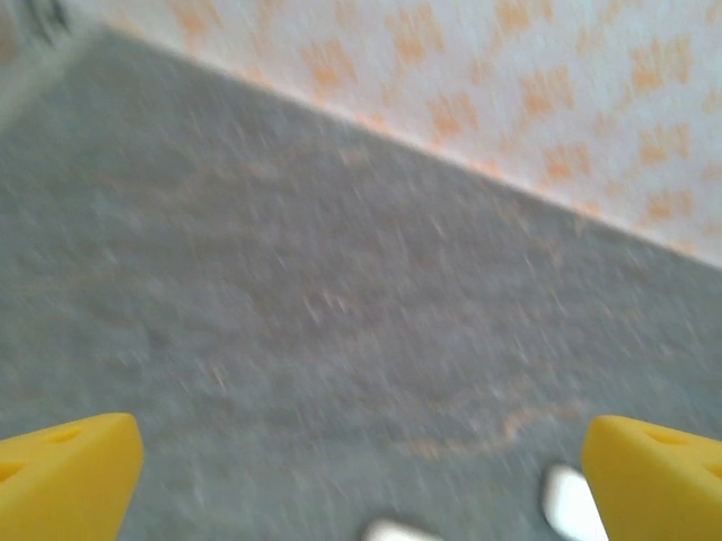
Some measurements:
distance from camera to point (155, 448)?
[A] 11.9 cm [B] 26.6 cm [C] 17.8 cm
[B] 26.6 cm
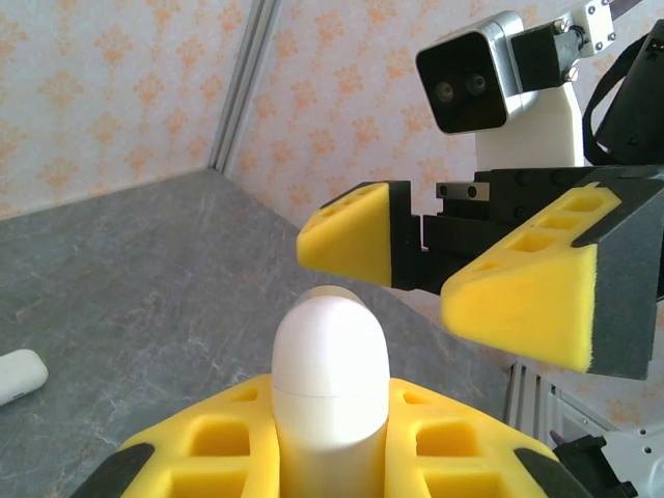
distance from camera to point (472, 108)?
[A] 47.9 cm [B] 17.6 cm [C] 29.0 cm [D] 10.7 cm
[B] 17.6 cm
